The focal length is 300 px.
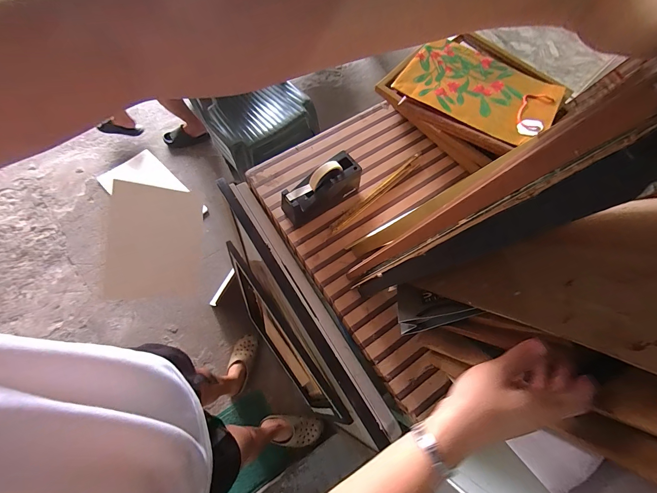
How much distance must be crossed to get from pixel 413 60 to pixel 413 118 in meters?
0.189

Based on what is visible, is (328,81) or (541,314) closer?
(541,314)

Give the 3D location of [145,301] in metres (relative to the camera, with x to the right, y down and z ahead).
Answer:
(-0.881, 0.264, 1.454)

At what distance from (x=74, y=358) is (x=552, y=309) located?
21.13 inches

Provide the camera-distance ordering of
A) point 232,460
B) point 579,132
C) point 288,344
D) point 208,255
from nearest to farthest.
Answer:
point 579,132 < point 232,460 < point 288,344 < point 208,255

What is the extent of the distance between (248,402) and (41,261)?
1.280 metres

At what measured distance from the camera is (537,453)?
0.348 metres

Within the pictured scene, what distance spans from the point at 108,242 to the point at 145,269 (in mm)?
247

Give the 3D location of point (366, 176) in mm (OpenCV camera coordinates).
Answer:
(104, -191, 823)

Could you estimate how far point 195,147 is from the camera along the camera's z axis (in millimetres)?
1804

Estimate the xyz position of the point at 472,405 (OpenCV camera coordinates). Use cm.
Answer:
(12.8, 14.1, 26.8)

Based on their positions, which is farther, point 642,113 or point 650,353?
point 650,353

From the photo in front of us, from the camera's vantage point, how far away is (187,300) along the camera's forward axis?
145.4 centimetres

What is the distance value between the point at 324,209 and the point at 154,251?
3.772ft

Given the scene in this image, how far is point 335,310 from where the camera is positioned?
0.697m

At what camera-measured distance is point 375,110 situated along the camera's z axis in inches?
36.43

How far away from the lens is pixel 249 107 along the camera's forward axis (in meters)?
1.237

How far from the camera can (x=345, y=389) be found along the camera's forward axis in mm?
698

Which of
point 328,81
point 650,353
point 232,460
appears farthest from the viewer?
point 328,81

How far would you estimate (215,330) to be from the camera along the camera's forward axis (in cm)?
139.8

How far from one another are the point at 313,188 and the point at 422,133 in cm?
39.9

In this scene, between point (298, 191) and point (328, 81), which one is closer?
point (298, 191)

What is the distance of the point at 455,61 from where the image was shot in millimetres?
896
